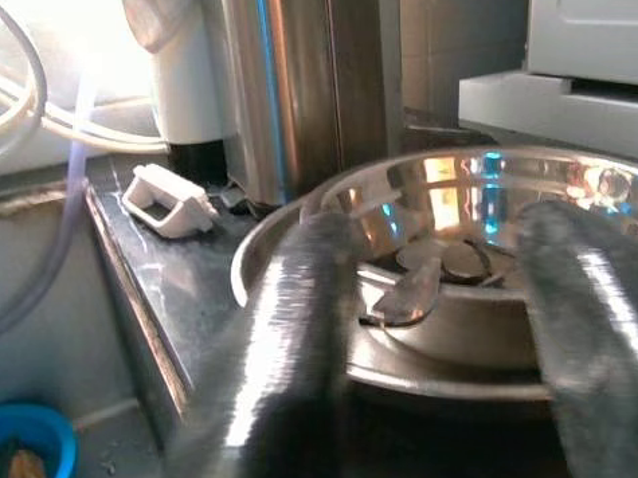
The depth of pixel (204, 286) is 260mm.
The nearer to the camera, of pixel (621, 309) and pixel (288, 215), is pixel (621, 309).
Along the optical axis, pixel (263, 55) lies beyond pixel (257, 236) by 64mm.
